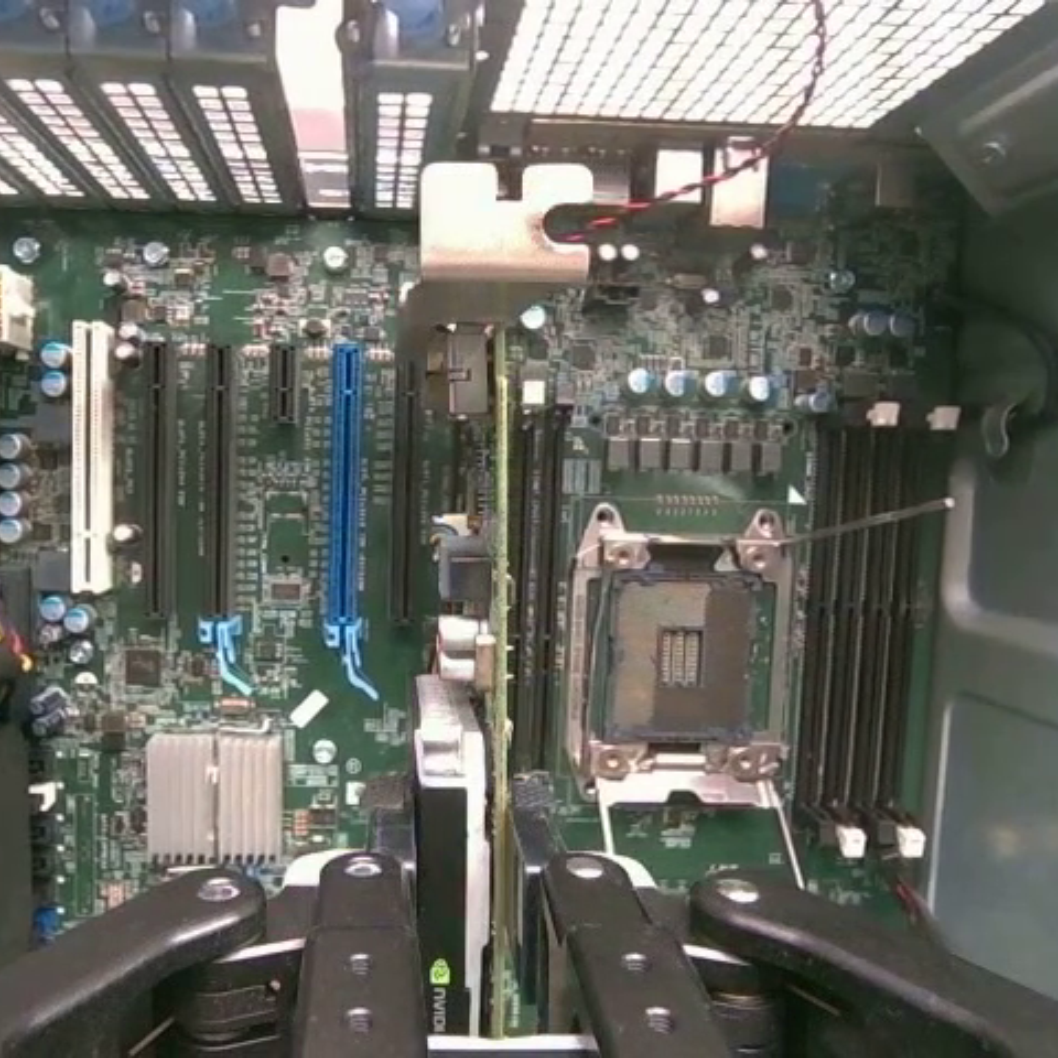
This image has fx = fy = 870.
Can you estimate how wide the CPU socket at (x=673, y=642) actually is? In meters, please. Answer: 0.076 m
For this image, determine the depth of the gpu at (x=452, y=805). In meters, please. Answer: 0.132 m
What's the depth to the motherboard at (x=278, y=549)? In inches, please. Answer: 11.4 in
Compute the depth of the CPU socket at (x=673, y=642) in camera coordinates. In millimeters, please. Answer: 297 mm
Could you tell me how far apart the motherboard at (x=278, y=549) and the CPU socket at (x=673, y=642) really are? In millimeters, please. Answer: 138 mm
